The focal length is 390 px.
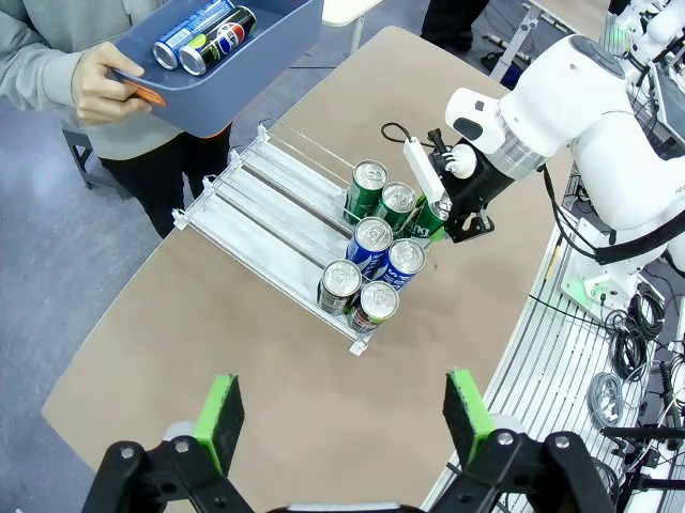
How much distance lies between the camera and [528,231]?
28.63 inches

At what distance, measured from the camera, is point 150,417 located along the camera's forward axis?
50.7cm

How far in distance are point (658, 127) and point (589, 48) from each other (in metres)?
1.63

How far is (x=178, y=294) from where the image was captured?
1.909 ft

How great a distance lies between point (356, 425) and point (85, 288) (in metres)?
1.40

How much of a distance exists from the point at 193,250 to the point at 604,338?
974 mm

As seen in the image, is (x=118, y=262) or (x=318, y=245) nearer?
(x=318, y=245)

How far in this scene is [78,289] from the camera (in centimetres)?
136.9

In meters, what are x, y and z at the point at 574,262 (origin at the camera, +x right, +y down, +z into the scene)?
(0.587, 0.009, 0.866)

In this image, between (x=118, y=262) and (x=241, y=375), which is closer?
(x=241, y=375)

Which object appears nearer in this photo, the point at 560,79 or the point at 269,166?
the point at 560,79

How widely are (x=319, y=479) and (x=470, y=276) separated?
1.410 ft

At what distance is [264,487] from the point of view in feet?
1.64

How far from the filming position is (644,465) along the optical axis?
66.3 cm

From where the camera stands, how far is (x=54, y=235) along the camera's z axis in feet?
4.68

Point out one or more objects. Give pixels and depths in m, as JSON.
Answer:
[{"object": "blue bin", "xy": [268, 42], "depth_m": 0.418}, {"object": "dispenser lanes", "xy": [257, 197], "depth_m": 0.655}]

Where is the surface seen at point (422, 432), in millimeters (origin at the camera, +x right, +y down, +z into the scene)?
(123, 276, 562)

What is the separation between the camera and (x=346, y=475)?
0.52 meters
